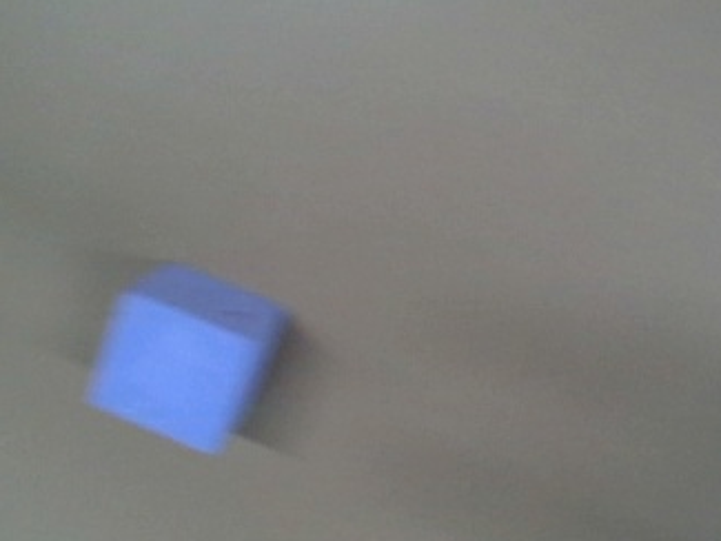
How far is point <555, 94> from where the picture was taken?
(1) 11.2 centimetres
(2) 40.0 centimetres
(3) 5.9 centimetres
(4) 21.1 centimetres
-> 2
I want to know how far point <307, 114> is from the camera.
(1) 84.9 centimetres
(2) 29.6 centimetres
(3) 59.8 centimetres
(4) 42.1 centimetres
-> 4
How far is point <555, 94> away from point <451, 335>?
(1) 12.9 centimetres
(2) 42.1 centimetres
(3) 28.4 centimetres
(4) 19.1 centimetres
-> 1
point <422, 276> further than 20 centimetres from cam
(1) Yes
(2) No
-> 1
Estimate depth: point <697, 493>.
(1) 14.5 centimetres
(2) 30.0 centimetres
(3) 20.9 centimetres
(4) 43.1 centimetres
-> 4
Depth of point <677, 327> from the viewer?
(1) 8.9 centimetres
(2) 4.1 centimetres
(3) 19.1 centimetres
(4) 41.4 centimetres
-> 4
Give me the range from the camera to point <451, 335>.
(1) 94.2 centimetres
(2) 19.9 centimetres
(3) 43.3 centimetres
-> 3
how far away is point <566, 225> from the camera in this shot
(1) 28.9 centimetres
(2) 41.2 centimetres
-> 2
